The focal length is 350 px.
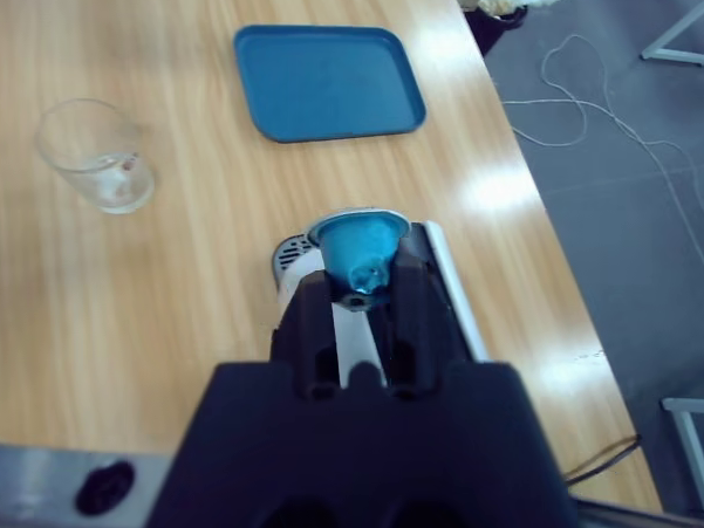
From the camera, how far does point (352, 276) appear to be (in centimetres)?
11.5

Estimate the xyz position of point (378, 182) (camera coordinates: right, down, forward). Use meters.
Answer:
(0.035, -0.105, 0.454)

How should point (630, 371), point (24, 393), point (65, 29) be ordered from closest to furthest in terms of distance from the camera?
point (24, 393)
point (65, 29)
point (630, 371)

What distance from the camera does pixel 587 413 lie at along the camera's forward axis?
42.8cm

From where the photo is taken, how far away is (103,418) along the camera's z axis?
30.4cm

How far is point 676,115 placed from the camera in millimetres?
2053

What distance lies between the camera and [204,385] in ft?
1.091

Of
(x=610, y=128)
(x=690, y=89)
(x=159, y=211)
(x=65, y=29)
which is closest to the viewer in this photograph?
(x=159, y=211)

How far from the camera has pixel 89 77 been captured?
399mm

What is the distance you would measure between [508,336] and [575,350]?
10.5 centimetres

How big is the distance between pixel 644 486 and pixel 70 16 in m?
0.921

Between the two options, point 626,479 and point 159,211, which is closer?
point 159,211

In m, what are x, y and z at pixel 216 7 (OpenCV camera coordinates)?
(-0.177, -0.335, 0.472)

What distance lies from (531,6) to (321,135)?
152.6 cm

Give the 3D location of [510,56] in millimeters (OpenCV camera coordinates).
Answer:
(801, -1049, 1785)

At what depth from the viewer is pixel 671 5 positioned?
2.501m

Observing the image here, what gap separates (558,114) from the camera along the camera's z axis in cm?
175.1

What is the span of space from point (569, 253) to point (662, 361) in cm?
63.3

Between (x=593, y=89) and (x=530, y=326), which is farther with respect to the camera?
(x=593, y=89)

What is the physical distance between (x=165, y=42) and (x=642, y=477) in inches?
32.16

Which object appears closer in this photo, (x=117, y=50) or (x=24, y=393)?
(x=24, y=393)

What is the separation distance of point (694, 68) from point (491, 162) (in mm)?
3040

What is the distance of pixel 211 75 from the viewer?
0.439 metres
